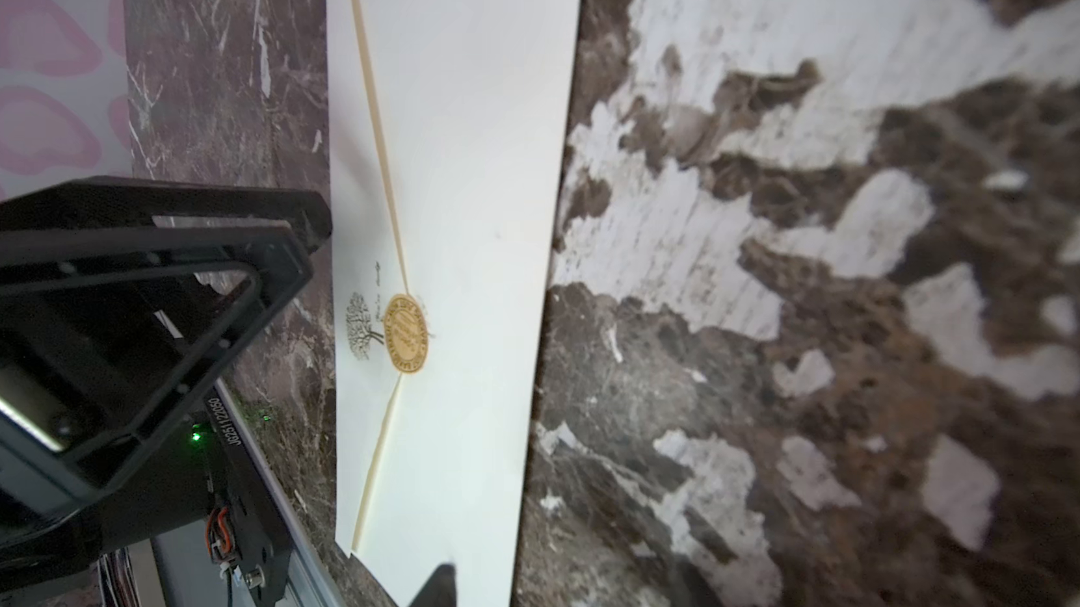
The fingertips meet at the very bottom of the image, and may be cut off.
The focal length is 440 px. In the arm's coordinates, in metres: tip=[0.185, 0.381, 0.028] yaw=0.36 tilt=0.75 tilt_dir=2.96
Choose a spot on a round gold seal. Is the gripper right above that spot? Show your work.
Round gold seal: at (403, 316)
Going straight down, the gripper lands at: (607, 553)
Offset right in the image ≈ -0.082 m
Offset up in the image ≈ 0.052 m
Image right, in the arm's axes = (cos(yaw), sin(yaw)) = (cos(0.36), sin(0.36)) = (0.936, 0.352)
Image up, in the arm's axes = (-sin(yaw), cos(yaw)) = (-0.352, 0.936)
Move = offset right × image right + offset up × image up = -0.082 × (0.936, 0.352) + 0.052 × (-0.352, 0.936) = (-0.095, 0.020) m
Target = tip + move = (0.185, 0.381) + (-0.095, 0.020) = (0.090, 0.401) m
Length of the move = √((-0.095)² + 0.020²) = 0.097 m
Lined up (within 0.02 m)? 0.097 ≥ 0.02, so no
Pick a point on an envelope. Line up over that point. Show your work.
Envelope: at (450, 29)
Going straight down, the gripper lands at: (607, 553)
Offset right in the image ≈ -0.048 m
Offset up in the image ≈ 0.127 m
Image right, in the arm's axes = (cos(yaw), sin(yaw)) = (cos(0.36), sin(0.36)) = (0.936, 0.352)
Image up, in the arm's axes = (-sin(yaw), cos(yaw)) = (-0.352, 0.936)
Move = offset right × image right + offset up × image up = -0.048 × (0.936, 0.352) + 0.127 × (-0.352, 0.936) = (-0.090, 0.102) m
Target = tip + move = (0.185, 0.381) + (-0.090, 0.102) = (0.095, 0.483) m
Length of the move = √((-0.090)² + 0.102²) = 0.136 m
Lined up to begin with (within 0.02 m)? 0.136 ≥ 0.02, so no
